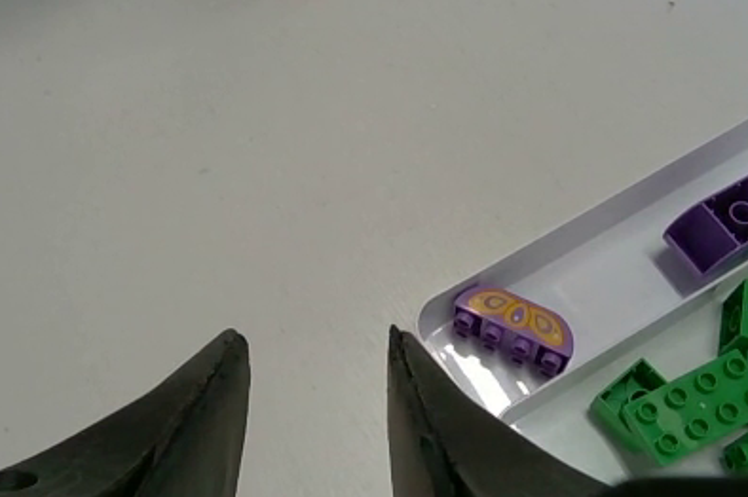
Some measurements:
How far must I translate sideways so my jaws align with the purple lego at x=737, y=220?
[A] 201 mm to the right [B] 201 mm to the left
[A] 201 mm to the right
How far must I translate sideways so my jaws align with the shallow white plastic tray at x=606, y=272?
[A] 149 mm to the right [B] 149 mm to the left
[A] 149 mm to the right
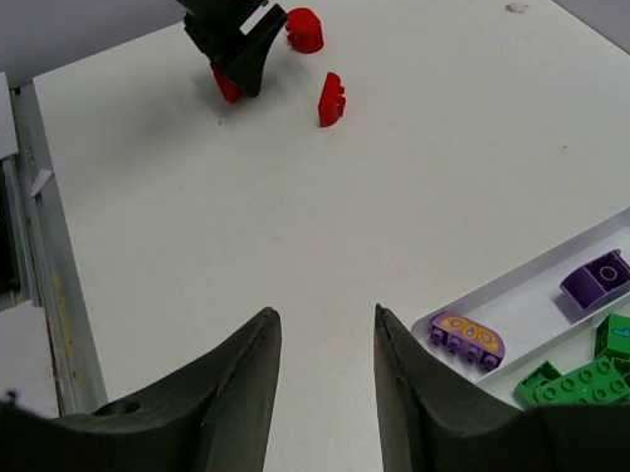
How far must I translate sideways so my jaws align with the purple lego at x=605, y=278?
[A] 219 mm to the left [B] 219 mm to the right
[B] 219 mm to the right
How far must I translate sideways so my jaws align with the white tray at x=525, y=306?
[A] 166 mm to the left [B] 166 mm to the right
[B] 166 mm to the right
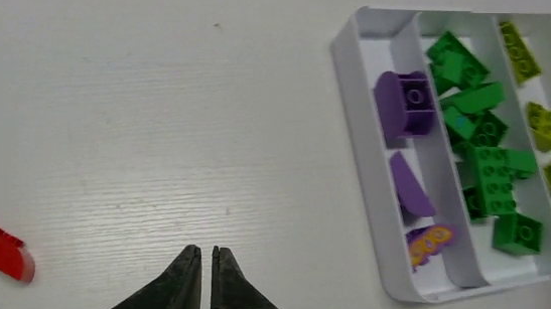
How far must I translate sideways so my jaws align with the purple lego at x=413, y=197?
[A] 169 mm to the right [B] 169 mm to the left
[A] 169 mm to the right
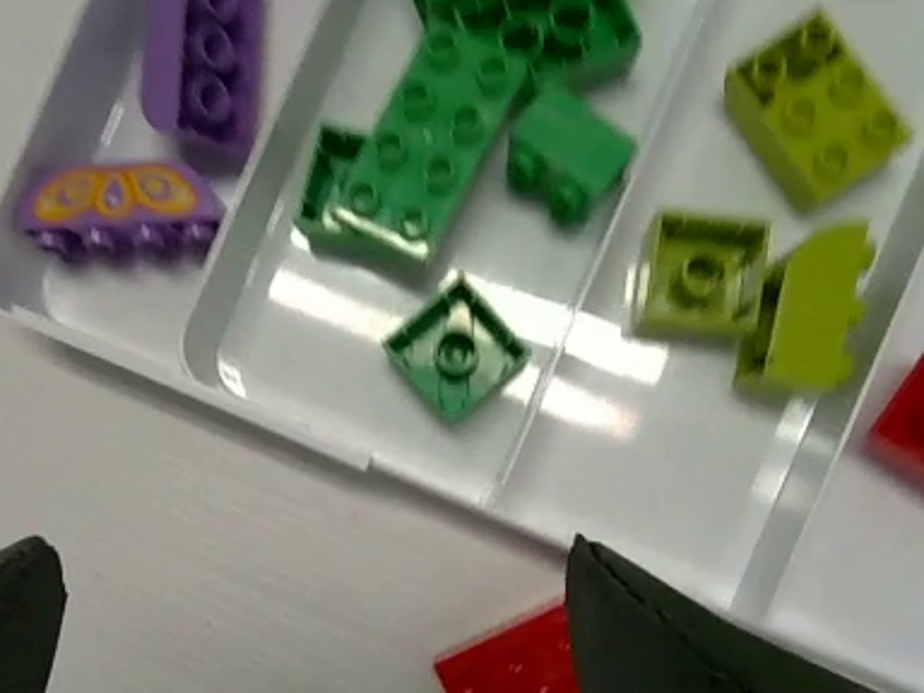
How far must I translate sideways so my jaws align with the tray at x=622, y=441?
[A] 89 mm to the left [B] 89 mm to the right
[B] 89 mm to the right
